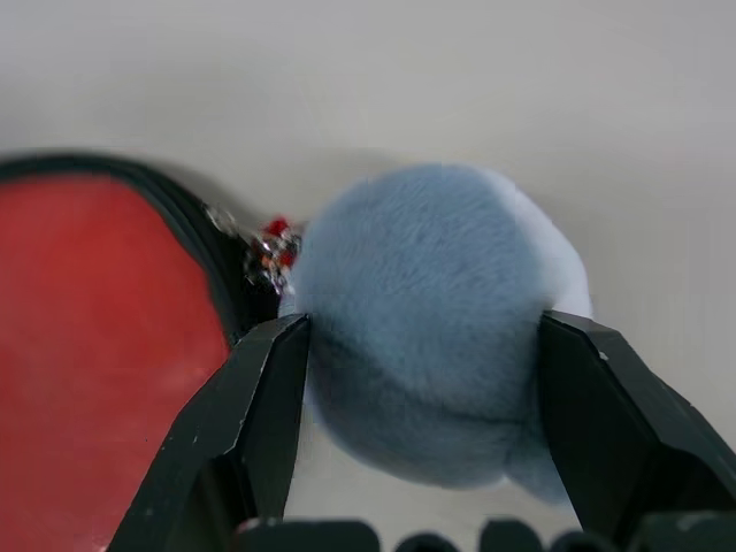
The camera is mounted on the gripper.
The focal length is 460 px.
**Find the real distance, not the image one, between the spot at pixel (x=460, y=263) and the little metal clip located at (x=267, y=255).
A) 3 in
B) 1 in
C) 12 in
D) 6 in**
A

**Between the spot at pixel (x=497, y=435) and the spot at pixel (x=273, y=378), how far is it?
A) 2 in
B) 3 in**
A

**How far does the spot at pixel (x=656, y=512) sit from the spot at pixel (x=536, y=266)?
A) 2 in
B) 3 in**
A

**Can you tell how far the fluffy blue-grey ball located at (x=426, y=321) is from the camera?
A) 7 in
B) 1 in
C) 3 in
D) 2 in**
C

**Report the depth value at the little metal clip located at (x=267, y=255).
A) 18 in
B) 10 in
C) 3 in
D) 5 in**
D

**Find the distance between the spot at pixel (x=497, y=435) and the camera.
A) 2 in
B) 4 in**
B

**Judging by depth only, is the spot at pixel (x=652, y=375) nearer to the viewer than the spot at pixel (x=536, y=266)?
A) Yes
B) No**
A

**How far off is the spot at pixel (x=273, y=378) from whoever took this picture?
A) 3 in
B) 2 in
C) 4 in**
A

